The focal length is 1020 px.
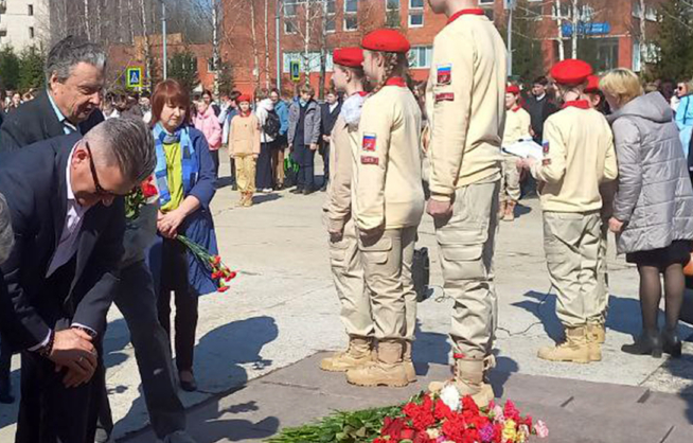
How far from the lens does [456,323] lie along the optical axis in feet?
17.0

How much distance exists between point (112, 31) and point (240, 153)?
3788 centimetres

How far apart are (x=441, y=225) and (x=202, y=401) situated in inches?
67.1

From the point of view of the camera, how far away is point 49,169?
3420mm

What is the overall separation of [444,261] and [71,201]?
2215 mm

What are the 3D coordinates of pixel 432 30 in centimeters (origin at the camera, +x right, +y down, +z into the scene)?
(543, -1207, 6418)

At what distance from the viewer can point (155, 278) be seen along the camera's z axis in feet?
19.2

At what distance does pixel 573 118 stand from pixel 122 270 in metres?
3.21

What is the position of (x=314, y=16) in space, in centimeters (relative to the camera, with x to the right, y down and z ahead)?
(-137, -865, 4273)

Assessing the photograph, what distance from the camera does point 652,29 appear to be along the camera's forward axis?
161 feet

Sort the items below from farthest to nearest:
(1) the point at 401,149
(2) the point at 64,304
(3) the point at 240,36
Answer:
(3) the point at 240,36 → (1) the point at 401,149 → (2) the point at 64,304

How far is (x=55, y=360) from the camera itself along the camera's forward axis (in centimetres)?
354

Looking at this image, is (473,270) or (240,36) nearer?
(473,270)

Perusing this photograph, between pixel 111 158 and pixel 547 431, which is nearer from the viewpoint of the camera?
pixel 111 158

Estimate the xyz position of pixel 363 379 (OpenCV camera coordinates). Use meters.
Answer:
(0.10, 0.88, 5.69)

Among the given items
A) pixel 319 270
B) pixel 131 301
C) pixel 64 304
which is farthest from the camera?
pixel 319 270

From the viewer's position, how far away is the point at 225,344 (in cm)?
717

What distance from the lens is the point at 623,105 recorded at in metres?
6.78

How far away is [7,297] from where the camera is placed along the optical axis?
3.29m

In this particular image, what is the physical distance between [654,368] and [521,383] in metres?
1.07

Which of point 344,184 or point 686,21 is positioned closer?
point 344,184

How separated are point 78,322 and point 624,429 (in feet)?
8.68

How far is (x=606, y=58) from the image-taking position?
50.8m
